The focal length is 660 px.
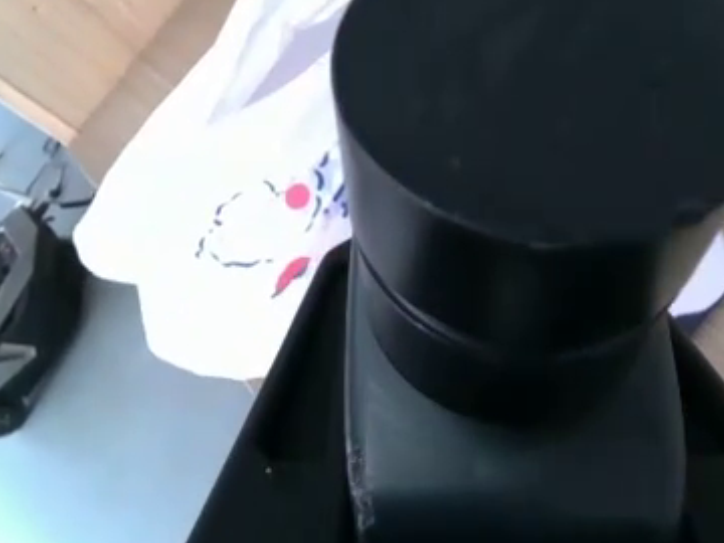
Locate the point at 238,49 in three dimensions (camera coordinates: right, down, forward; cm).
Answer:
(-8.3, -15.1, 46.0)

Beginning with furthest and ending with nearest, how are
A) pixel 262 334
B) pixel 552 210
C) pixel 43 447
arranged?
pixel 43 447, pixel 262 334, pixel 552 210

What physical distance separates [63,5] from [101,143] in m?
0.15

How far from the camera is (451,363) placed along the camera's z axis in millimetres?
63

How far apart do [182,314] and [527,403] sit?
0.38 metres

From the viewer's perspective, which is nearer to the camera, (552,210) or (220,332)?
(552,210)

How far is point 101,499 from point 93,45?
4.077 ft

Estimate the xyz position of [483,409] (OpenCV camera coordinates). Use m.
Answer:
(0.013, 0.014, 0.068)

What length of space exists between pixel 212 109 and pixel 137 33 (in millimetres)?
379

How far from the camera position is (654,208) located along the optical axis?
0.151 ft

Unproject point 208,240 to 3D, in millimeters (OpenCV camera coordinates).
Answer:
(-78, -16, 347)

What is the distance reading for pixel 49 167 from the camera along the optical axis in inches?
107.00

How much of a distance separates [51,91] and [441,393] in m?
0.81

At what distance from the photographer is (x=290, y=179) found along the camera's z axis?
334 millimetres

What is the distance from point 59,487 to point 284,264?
1.70 meters

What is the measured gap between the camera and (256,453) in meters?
0.08

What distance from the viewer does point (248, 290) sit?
37.2 cm

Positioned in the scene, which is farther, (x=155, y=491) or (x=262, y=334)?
(x=155, y=491)

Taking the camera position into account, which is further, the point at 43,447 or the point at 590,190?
the point at 43,447

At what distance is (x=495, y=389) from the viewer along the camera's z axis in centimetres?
6.4

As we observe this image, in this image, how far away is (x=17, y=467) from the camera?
6.374 ft

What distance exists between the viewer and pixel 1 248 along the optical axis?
6.813ft

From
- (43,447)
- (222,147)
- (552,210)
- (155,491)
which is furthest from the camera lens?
(43,447)
